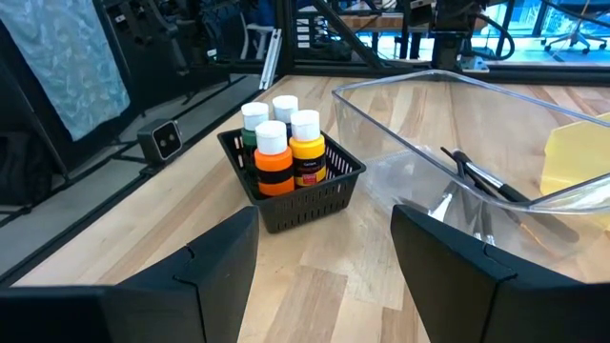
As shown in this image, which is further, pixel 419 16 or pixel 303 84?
pixel 303 84

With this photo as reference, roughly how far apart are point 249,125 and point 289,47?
482mm

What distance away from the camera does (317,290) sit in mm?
246

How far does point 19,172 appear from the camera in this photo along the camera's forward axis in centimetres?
159.6

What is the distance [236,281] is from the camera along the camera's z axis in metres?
0.081

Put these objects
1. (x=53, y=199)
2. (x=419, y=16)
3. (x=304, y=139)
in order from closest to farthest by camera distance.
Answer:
(x=304, y=139) < (x=419, y=16) < (x=53, y=199)

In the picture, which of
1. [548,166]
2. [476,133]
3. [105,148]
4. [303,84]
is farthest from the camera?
[105,148]

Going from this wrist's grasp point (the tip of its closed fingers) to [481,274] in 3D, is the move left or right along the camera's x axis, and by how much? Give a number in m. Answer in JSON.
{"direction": "right", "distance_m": 0.025}

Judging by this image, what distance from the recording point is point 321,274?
0.848 feet

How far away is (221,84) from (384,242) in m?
3.541

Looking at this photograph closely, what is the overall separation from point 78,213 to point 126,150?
68.3cm

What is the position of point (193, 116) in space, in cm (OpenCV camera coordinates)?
(-98.1, -47.8, 276.3)

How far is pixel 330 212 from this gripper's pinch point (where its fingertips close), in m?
0.211

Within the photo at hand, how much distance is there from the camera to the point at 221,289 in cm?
7.1

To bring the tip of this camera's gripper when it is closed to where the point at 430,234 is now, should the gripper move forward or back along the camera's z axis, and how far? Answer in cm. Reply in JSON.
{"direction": "back", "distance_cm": 2.8}

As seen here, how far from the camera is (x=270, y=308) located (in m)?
0.235

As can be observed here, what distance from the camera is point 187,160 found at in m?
0.433

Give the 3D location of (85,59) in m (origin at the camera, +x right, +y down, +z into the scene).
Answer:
(-1.471, -0.745, 2.067)

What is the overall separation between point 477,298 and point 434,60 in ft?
2.230

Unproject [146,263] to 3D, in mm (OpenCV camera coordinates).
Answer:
(-143, 84, 280)

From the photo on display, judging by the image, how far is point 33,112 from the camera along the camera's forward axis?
1689 mm

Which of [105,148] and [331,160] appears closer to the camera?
[331,160]

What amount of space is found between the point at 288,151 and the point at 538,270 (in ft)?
0.750

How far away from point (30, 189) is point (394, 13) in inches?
83.67

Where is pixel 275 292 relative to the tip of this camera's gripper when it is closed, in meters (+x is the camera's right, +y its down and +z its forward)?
(-0.033, 0.078, 0.138)

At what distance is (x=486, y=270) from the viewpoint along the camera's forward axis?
0.063m

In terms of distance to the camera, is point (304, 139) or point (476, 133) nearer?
point (304, 139)
